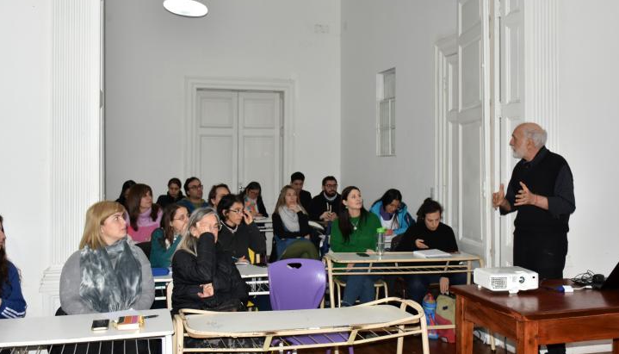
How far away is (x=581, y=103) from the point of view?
4.45 metres

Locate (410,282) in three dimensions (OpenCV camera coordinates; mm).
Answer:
(850, 894, 5012)

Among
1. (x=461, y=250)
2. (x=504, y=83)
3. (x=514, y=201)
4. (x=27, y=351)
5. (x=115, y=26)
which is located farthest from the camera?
(x=115, y=26)

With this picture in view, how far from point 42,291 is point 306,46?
6.49m

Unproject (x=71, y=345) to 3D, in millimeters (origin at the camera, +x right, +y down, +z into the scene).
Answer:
(-1230, 874, 3061)

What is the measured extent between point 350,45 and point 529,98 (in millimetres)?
4944

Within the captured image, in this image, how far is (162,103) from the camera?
882 cm

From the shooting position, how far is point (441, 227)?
17.0 feet

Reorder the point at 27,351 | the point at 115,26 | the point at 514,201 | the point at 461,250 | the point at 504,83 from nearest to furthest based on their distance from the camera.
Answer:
the point at 27,351 < the point at 514,201 < the point at 504,83 < the point at 461,250 < the point at 115,26

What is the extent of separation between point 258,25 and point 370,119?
7.99ft

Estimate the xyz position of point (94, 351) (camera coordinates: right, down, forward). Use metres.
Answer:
(-1.12, 0.91, 3.08)

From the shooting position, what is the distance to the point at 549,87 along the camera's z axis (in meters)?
4.38

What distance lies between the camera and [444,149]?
20.3 feet

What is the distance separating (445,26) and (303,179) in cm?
323

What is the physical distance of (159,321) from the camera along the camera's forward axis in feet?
8.54

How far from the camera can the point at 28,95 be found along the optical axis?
152 inches

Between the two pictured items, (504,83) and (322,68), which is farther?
(322,68)

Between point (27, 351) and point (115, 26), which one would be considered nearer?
point (27, 351)

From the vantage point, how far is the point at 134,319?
99.3 inches

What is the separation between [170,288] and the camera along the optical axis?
337 cm

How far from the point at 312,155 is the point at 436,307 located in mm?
4873

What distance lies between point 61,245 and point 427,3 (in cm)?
461

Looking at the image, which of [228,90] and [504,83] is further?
[228,90]
